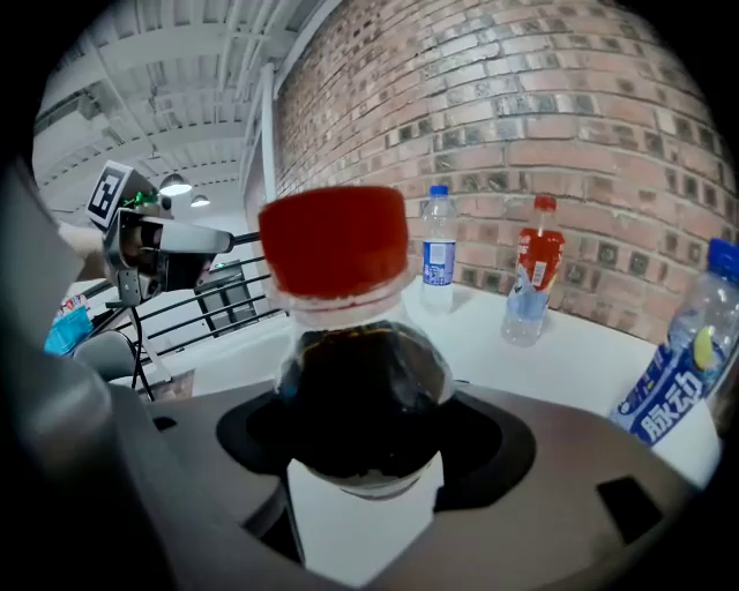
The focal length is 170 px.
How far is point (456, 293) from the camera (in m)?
0.421
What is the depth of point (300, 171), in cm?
101.9
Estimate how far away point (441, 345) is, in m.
0.259
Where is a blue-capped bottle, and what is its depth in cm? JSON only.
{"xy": [440, 216], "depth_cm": 26.6}
